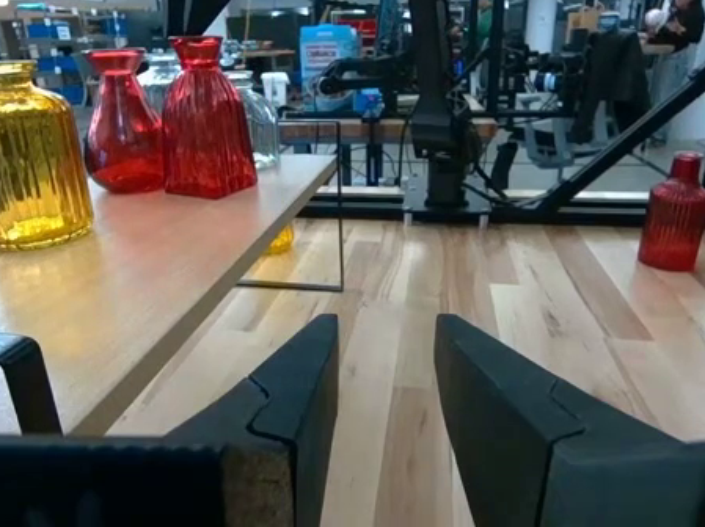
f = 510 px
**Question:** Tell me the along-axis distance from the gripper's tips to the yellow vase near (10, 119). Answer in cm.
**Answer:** About 15.8 centimeters.

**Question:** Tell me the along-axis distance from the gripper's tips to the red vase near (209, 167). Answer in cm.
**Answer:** About 26.6 centimeters.

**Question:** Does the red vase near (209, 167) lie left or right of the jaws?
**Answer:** Left.

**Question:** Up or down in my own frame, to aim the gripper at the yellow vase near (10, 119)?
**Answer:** Up.

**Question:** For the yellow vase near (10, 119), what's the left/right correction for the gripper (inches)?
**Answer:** 7.0 inches to the left.

